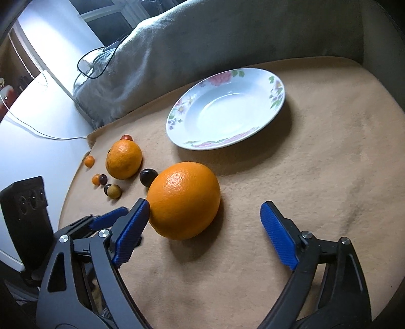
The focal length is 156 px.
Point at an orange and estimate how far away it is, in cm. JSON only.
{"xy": [183, 200], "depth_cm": 11.5}
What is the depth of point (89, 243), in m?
0.061
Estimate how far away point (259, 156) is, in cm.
16.5
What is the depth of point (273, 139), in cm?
16.8
